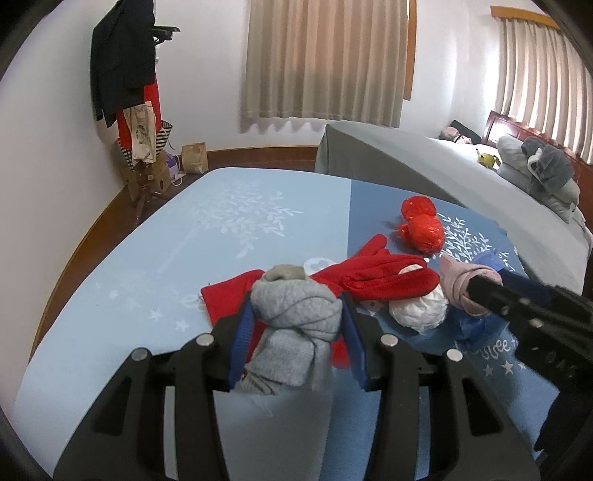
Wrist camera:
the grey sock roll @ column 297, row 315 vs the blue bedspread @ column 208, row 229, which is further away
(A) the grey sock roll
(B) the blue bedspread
(B)
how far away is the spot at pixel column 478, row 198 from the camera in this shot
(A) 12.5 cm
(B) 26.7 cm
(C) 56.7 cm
(C)
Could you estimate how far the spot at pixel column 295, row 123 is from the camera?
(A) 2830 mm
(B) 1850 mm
(B)
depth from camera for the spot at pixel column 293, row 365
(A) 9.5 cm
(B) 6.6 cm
(A)
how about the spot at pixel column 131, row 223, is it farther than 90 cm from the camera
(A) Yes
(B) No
(A)
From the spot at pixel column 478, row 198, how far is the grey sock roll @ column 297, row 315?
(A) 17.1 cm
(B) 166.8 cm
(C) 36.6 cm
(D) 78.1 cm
(D)
